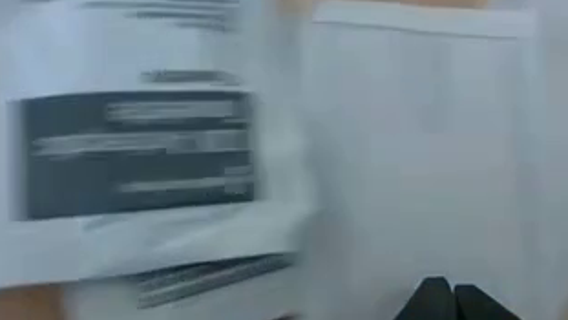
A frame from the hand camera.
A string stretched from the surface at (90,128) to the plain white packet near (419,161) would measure 6.0 cm.
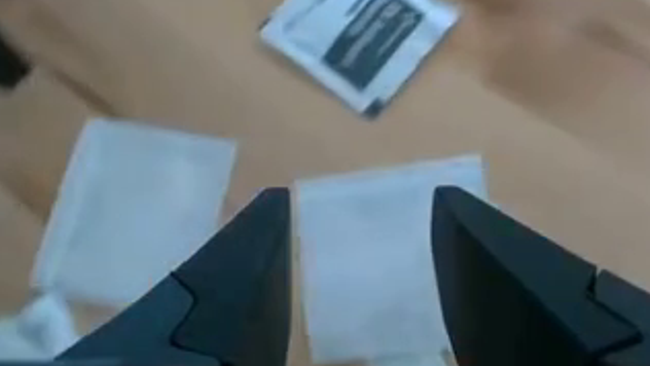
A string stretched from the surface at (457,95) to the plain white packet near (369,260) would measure 6.5 cm.
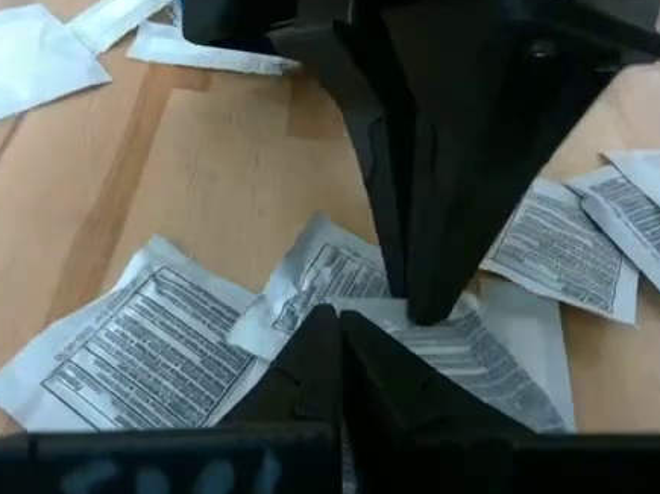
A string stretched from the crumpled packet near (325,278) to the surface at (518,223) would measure 6.6 cm.
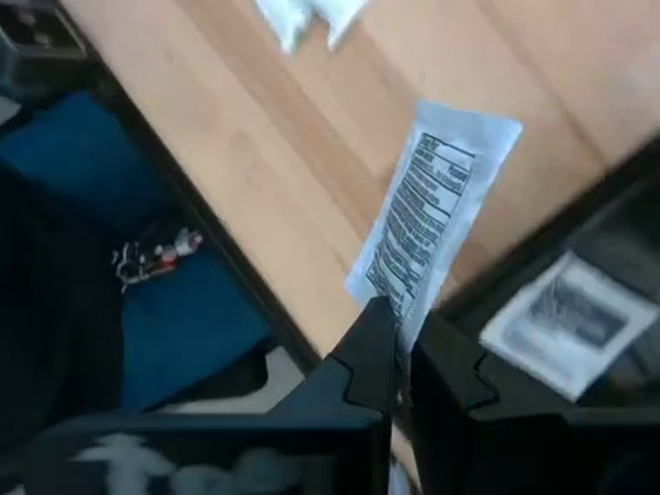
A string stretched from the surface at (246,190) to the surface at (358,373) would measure 20.7 cm.
